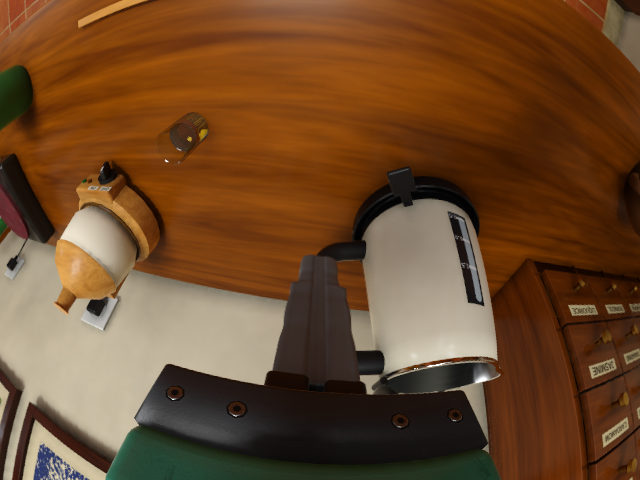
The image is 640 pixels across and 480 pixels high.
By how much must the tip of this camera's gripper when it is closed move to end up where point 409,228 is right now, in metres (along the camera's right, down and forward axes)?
(0.094, -0.030, 0.096)

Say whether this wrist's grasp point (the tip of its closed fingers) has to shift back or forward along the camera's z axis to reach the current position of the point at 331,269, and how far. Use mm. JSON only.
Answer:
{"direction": "back", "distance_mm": 21}

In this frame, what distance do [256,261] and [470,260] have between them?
1.102ft

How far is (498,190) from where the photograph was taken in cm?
29.2

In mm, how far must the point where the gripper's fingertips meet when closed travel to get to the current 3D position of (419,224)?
144

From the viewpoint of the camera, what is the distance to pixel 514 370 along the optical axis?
33.7 cm

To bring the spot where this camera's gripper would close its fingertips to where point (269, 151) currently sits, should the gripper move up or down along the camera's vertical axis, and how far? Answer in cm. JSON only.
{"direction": "up", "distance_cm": 12.2}

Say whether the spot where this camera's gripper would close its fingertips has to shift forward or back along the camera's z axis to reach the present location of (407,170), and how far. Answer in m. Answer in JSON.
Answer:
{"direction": "forward", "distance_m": 0.083}

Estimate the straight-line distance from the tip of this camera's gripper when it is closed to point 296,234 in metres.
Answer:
0.226

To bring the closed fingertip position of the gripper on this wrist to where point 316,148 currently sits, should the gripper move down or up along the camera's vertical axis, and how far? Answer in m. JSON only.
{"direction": "up", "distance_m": 0.121}

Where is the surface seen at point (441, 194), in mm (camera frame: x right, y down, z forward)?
(145, -54, 289)

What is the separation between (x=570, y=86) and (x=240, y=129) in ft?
1.318

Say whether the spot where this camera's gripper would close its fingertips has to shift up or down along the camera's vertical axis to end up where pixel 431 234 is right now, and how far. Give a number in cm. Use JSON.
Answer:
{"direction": "up", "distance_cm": 2.3}

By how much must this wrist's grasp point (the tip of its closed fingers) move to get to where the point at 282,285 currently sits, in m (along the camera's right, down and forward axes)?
(-0.070, 0.068, 0.322)

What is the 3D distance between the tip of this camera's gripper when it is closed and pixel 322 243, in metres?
0.231

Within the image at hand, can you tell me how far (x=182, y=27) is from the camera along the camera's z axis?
0.187 m

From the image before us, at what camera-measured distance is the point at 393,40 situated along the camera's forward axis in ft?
0.631

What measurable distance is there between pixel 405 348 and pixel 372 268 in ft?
0.341

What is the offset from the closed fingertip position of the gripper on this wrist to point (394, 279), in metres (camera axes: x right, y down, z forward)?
(0.072, 0.020, 0.076)

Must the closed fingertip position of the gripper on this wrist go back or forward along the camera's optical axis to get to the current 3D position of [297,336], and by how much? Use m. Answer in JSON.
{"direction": "back", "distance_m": 0.078}
